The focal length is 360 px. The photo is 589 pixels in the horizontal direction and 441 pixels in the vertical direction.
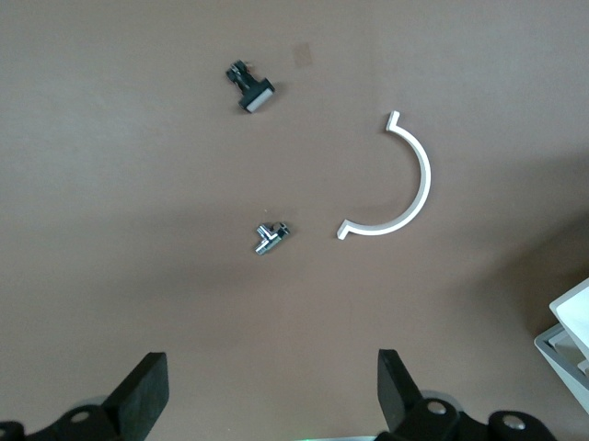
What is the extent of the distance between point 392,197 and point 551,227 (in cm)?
24.4

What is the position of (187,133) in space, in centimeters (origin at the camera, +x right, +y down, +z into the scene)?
(-15.9, -13.1, 51.3)

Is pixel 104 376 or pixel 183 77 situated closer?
pixel 183 77

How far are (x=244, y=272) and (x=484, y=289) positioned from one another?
37.7 cm

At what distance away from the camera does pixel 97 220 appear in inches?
21.60

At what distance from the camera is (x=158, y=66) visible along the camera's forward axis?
0.49 metres

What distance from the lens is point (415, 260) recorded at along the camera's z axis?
54.7cm

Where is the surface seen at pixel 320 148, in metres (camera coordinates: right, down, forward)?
(0.033, -0.109, 0.512)

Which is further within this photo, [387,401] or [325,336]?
[325,336]

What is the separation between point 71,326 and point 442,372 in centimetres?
62.7

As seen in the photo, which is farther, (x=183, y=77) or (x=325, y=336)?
(x=325, y=336)

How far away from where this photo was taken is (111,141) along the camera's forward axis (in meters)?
0.52

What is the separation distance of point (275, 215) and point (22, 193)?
39.1 cm

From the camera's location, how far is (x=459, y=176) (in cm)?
51.5

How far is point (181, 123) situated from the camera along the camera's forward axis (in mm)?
510

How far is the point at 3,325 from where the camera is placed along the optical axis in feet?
1.96

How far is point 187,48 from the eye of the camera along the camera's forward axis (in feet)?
1.59

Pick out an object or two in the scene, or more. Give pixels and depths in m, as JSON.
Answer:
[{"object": "white curved strip", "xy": [425, 176], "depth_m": 0.499}]
